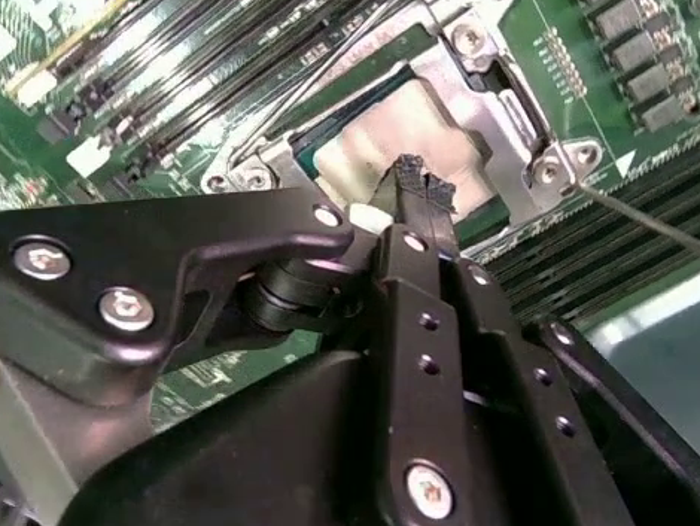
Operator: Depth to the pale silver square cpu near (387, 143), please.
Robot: About 16.0 cm from the camera.
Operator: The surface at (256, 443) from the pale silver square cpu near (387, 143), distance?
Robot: It's about 10.8 cm.
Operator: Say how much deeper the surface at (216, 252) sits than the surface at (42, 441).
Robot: Around 2.4 cm deeper.
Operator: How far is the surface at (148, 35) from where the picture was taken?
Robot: I'd estimate 14.8 cm.
